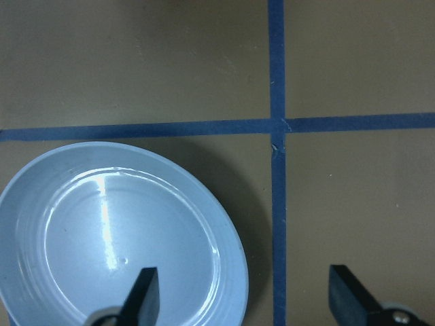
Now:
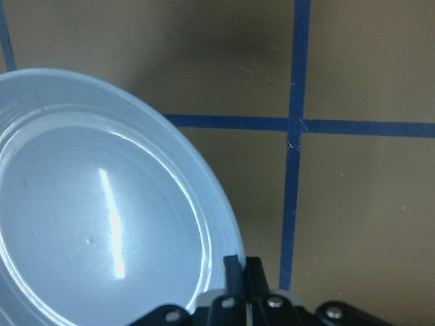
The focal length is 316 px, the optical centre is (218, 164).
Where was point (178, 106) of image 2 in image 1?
[153, 115]
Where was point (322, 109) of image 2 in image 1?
[304, 107]
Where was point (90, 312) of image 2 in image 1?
out of view
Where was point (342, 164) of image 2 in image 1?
[330, 163]
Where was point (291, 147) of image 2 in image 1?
[275, 149]
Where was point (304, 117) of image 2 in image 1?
[286, 116]
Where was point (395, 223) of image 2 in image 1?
[391, 223]
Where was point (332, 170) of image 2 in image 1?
[320, 171]
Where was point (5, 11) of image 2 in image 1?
out of view
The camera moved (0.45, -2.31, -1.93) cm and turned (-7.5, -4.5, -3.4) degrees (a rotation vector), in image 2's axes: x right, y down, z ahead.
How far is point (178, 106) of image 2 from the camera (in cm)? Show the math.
In image 1: (153, 115)
Lens distortion: small
With the camera's turn undone = (153, 115) rotated by (7.5, 4.5, 3.4) degrees = (181, 69)
Shift in y = 69 - 106 = -37 px
Pixels from centre = 69 - 164 = -95 px
Depth = (focal length · move down - pixels from centre · move ahead) / shift = (316 · (-2.31) - (-95) · (-1.93)) / (-37) = (-729.96 - 183.35) / (-37) = -913.31 / (-37) = 24.7 cm
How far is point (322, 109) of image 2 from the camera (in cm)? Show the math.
In image 1: (304, 107)
Lens distortion: small
With the camera's turn undone = (304, 107) rotated by (7.5, 4.5, 3.4) degrees = (339, 67)
Shift in y = 67 - 109 = -42 px
Pixels from centre = 67 - 164 = -97 px
Depth = (focal length · move down - pixels from centre · move ahead) / shift = (316 · (-2.31) - (-97) · (-1.93)) / (-42) = (-729.96 - 187.21) / (-42) = -917.17 / (-42) = 21.8 cm
